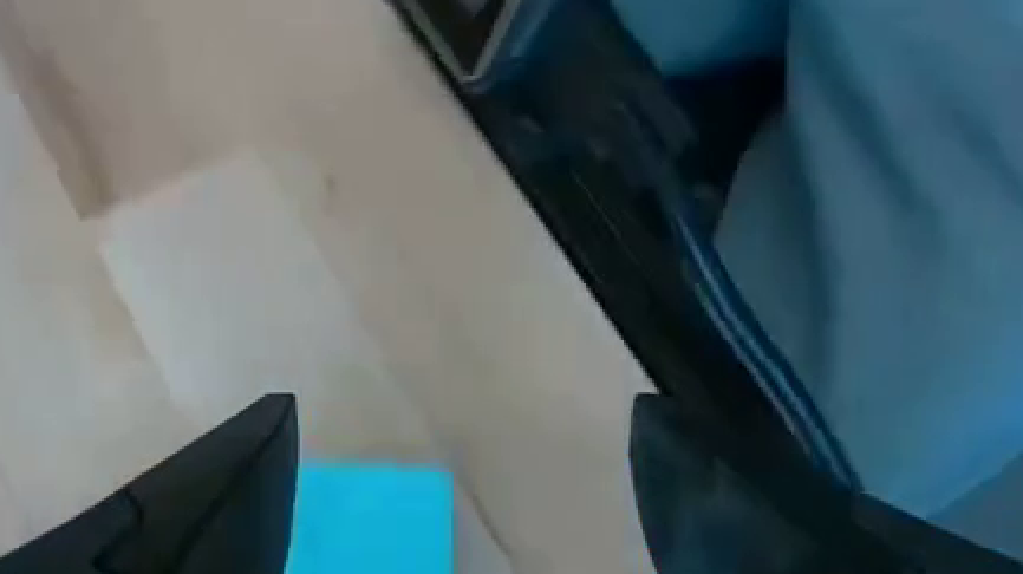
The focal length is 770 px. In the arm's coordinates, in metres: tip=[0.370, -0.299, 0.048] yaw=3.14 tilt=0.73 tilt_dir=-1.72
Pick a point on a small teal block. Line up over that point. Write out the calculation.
Small teal block: pixel (360, 553)
Going straight down, the gripper lands at: (440, 463)
Error right in the image ≈ -0.014 m
Error up in the image ≈ -0.015 m
Image right, in the arm's axes = (cos(yaw), sin(yaw)) = (cos(3.14), sin(3.14)) = (-1.000, 0.002)
Image up, in the arm's axes = (-sin(yaw), cos(yaw)) = (-0.002, -1.000)
Move = error right × image right + error up × image up = -0.014 × (-1.000, 0.002) + (-0.015) × (-0.002, -1.000) = (0.014, 0.015) m
New position = tip + move = (0.370, -0.299) + (0.014, 0.015) = (0.384, -0.284) m
Distance to move = √(0.014² + 0.015²) = 0.021 m
Lined up already (within 0.02 m)? 0.021 ≥ 0.02, so no
